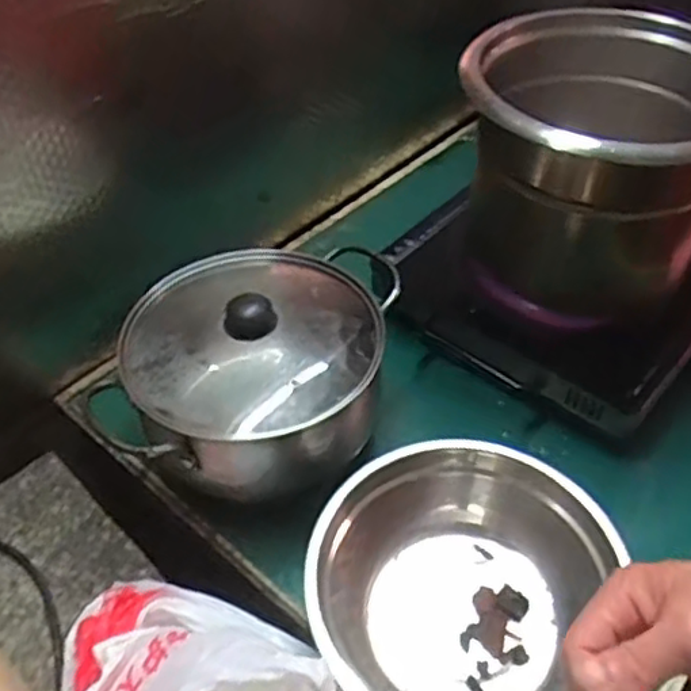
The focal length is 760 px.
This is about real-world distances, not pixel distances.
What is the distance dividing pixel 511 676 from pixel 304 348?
297 mm

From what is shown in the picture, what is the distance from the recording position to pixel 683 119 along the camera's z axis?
0.813 meters

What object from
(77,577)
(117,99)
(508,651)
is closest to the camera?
(508,651)

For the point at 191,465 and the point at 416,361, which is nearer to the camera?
the point at 191,465

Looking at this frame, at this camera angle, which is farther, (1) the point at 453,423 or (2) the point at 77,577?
(1) the point at 453,423

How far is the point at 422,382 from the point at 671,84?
0.398m

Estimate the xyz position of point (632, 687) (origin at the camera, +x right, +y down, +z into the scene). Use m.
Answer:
(0.129, 0.153, 0.350)

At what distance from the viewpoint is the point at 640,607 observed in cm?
37.4

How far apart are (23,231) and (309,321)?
0.262 metres

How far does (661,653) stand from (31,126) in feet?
1.896

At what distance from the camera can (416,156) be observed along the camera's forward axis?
1.145 metres

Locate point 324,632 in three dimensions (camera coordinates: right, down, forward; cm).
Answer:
(-1.4, 19.0, 51.9)

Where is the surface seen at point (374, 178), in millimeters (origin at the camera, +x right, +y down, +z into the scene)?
(42, -238, 1072)

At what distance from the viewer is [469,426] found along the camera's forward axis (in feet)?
2.534

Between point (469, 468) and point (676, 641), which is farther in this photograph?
point (469, 468)

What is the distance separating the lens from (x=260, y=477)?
0.633 metres

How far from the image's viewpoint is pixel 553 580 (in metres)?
0.622

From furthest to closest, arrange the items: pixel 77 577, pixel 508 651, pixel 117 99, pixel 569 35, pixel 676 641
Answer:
pixel 117 99 → pixel 569 35 → pixel 77 577 → pixel 508 651 → pixel 676 641

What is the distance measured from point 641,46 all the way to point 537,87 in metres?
0.111

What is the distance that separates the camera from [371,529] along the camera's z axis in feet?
2.103

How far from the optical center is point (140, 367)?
2.069ft

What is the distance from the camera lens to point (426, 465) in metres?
0.638

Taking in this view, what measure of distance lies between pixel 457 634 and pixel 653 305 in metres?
0.481
